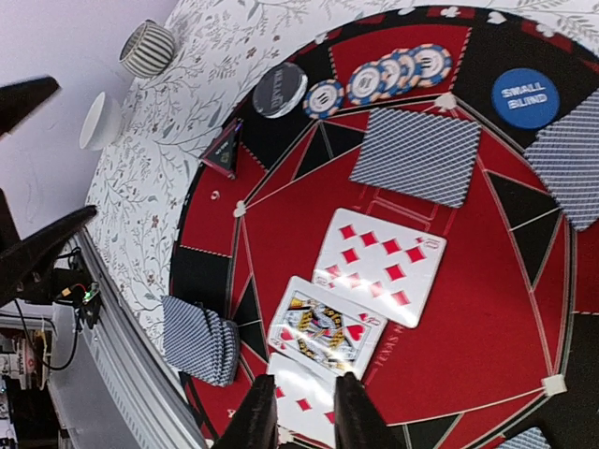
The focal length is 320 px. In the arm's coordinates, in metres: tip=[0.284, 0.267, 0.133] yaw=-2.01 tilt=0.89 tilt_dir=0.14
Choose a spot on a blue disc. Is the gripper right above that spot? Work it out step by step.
Blue disc: pixel (525, 95)
Going straight down, the gripper lands at: (408, 341)
Gap right in the image ≈ 0.107 m
Gap up in the image ≈ 0.149 m
Image right, in the arm's axes = (cos(yaw), sin(yaw)) = (cos(-2.01), sin(-2.01)) = (-0.425, -0.905)
Image up, in the arm's axes = (-sin(yaw), cos(yaw)) = (0.905, -0.425)
Move = gap right * image right + gap up * image up = 0.107 * (-0.425, -0.905) + 0.149 * (0.905, -0.425) = (0.089, -0.160) m
Target = tip + move = (0.284, 0.267) + (0.089, -0.160) = (0.373, 0.107) m
Distance to move = sqrt(0.089^2 + (-0.160)^2) = 0.183 m
Lined up (within 0.02 m)? 0.183 >= 0.02, so no
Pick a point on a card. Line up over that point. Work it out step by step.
Card: pixel (375, 262)
Going straight down, the gripper lands at: (408, 341)
Gap right in the image ≈ -0.019 m
Gap up in the image ≈ 0.054 m
Image right, in the arm's axes = (cos(yaw), sin(yaw)) = (cos(-2.01), sin(-2.01)) = (-0.425, -0.905)
Image up, in the arm's axes = (-sin(yaw), cos(yaw)) = (0.905, -0.425)
Move = gap right * image right + gap up * image up = -0.019 * (-0.425, -0.905) + 0.054 * (0.905, -0.425) = (0.057, -0.006) m
Target = tip + move = (0.284, 0.267) + (0.057, -0.006) = (0.341, 0.261) m
Distance to move = sqrt(0.057^2 + (-0.006)^2) = 0.057 m
Lined up already (within 0.02 m)? 0.057 >= 0.02, so no
